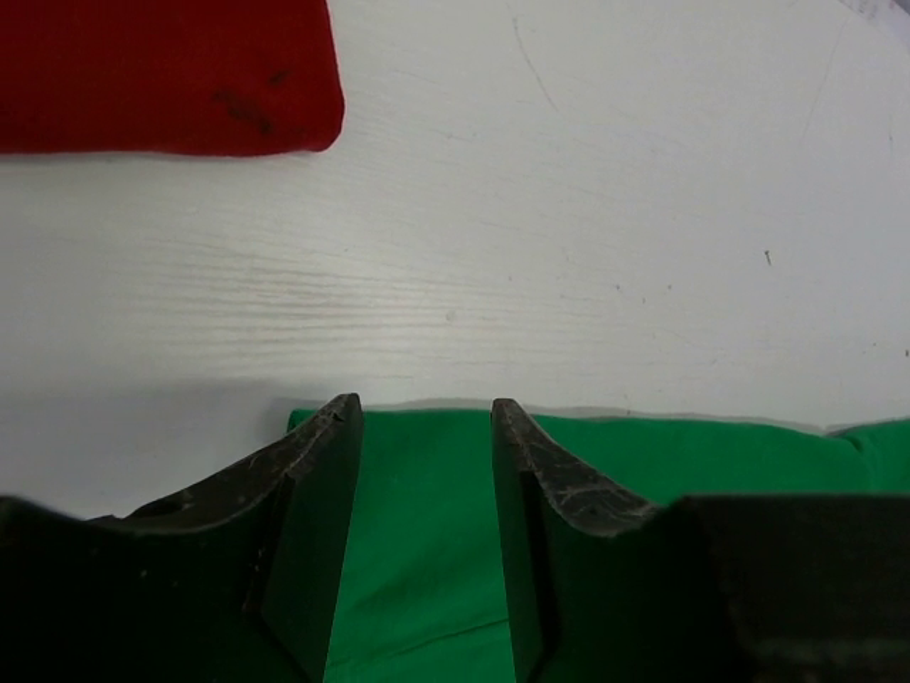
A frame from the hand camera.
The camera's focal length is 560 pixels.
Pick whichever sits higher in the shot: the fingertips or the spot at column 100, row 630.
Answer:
The fingertips.
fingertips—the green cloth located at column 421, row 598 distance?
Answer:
About 99 millimetres.
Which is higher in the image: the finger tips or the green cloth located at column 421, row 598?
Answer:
The finger tips.
